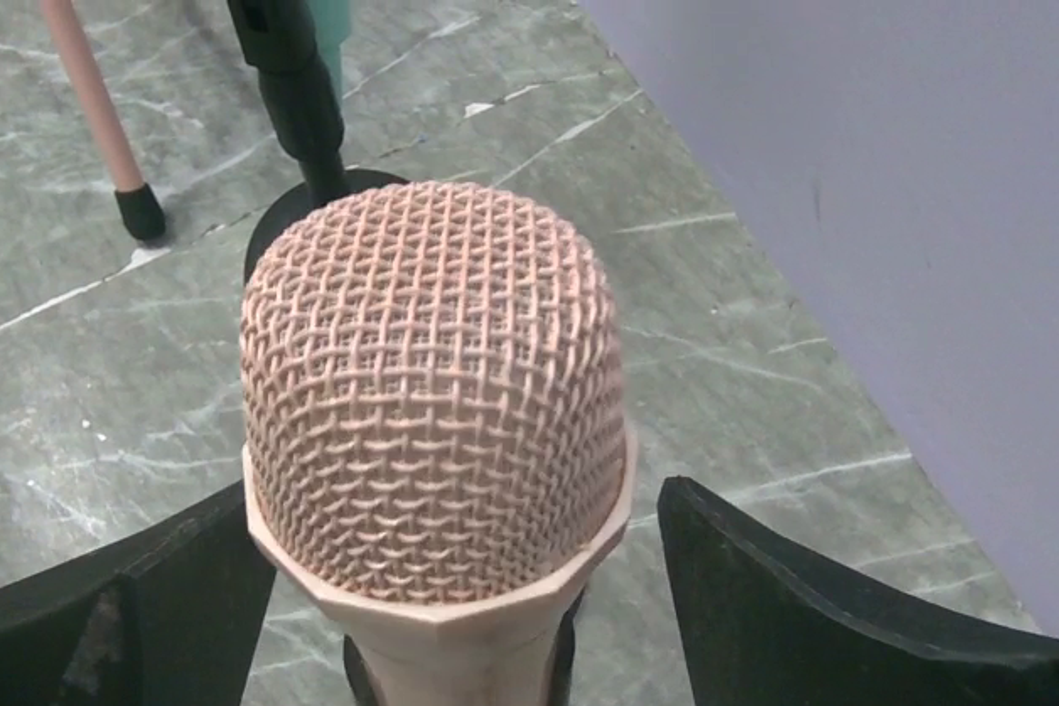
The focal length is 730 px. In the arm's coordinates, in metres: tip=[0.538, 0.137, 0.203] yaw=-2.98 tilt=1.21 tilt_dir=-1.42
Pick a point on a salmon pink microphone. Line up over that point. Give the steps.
Salmon pink microphone: at (439, 442)
Spot straight below the gripper: (467, 492)
Gap right in the picture ≈ -0.002 m
Gap up in the picture ≈ -0.012 m, ignoring height (the point only appears above the landing spot because of the viewpoint)
Picture right, in the arm's axes = (cos(yaw), sin(yaw)) = (cos(-2.98), sin(-2.98)) = (-0.987, -0.161)
Picture up, in the arm's axes = (-sin(yaw), cos(yaw)) = (0.161, -0.987)
Move = gap right · picture right + gap up · picture up = -0.002 · (-0.987, -0.161) + (-0.012) · (0.161, -0.987) = (0.000, 0.012) m
Target = tip + move = (0.538, 0.137) + (0.000, 0.012) = (0.538, 0.149) m
Length of the move = √(0.000² + 0.012²) = 0.012 m
Lined up already (within 0.02 m)? 0.012 < 0.02, so yes
